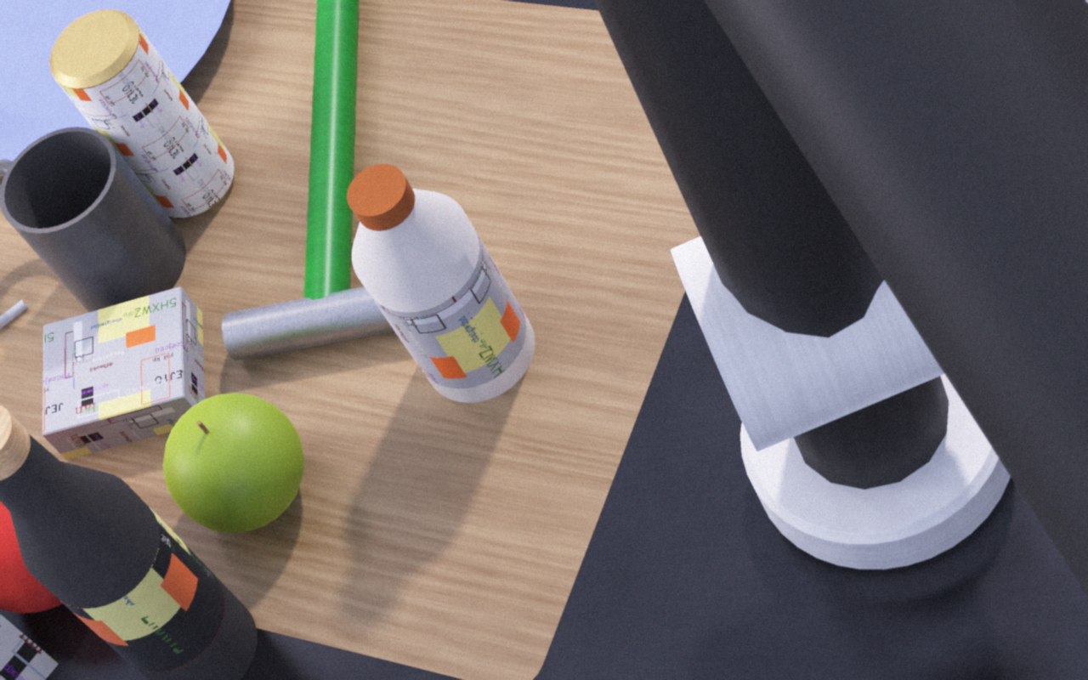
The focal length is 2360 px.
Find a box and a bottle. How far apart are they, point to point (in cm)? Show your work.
Box: at (121, 372), depth ≈ 127.6 cm
Bottle: at (121, 566), depth ≈ 107.9 cm
Offset across the image ≈ 9.3 cm
Depth offset = 127.6 − 107.9 = 19.7 cm
Total distance = √(offset across the image² + depth offset²) = √(9.3² + 19.7²) = 21.8 cm
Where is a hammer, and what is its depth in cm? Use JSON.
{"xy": [326, 213], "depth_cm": 129.5}
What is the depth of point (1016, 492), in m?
1.11
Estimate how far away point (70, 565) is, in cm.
106.8
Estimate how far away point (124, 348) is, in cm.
128.4
